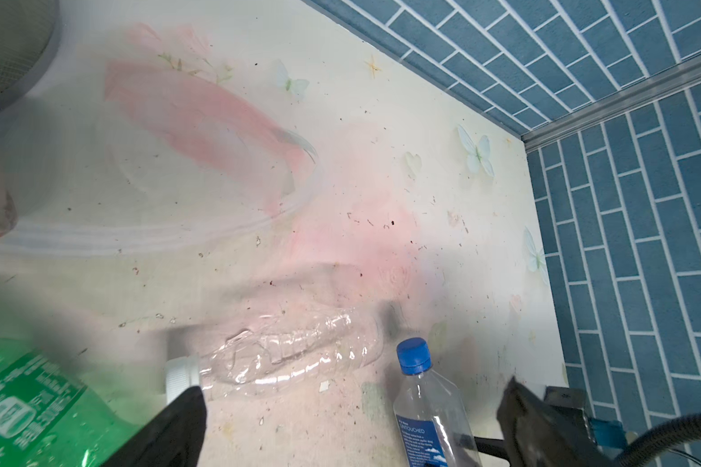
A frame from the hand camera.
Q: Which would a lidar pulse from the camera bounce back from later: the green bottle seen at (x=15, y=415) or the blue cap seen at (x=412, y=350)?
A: The blue cap
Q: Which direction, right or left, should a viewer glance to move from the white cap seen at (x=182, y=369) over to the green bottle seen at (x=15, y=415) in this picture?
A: Left
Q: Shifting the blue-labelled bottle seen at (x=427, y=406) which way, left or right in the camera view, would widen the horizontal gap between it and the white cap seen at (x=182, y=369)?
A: Right
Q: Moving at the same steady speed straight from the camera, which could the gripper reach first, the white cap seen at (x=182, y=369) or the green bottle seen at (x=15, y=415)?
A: The green bottle
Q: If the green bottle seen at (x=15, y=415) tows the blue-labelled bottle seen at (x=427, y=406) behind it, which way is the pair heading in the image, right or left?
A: Left
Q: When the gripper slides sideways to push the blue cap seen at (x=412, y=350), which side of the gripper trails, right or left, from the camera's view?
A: Left
